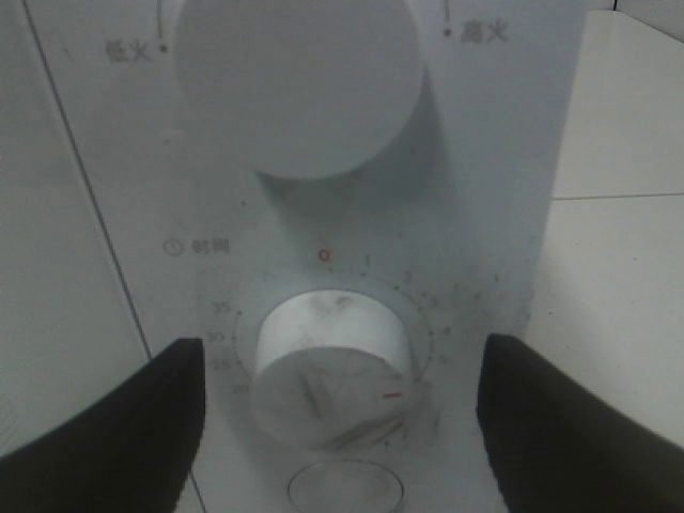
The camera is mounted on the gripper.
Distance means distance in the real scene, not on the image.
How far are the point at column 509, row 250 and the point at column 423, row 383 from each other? About 4.4 centimetres.
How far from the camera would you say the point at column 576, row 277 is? Close to 32.2 centimetres.
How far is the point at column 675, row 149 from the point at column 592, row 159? It comes to 7.5 centimetres.
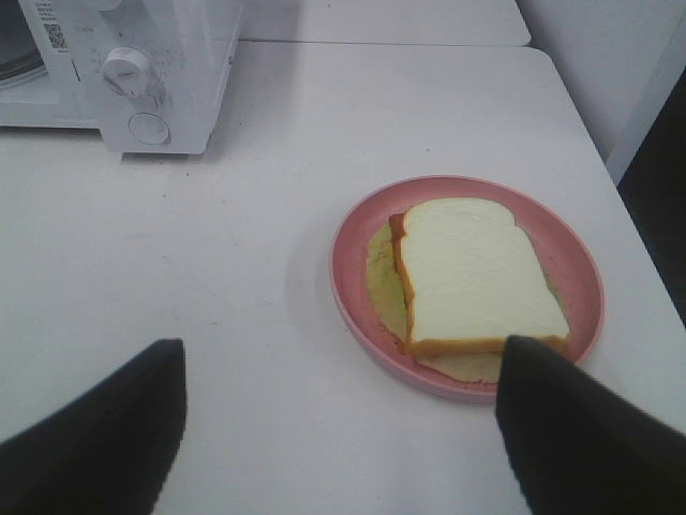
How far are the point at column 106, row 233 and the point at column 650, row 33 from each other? About 53.0 centimetres.
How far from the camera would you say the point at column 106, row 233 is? Close to 47.1 centimetres.
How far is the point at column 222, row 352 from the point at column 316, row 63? It comes to 40.2 centimetres.
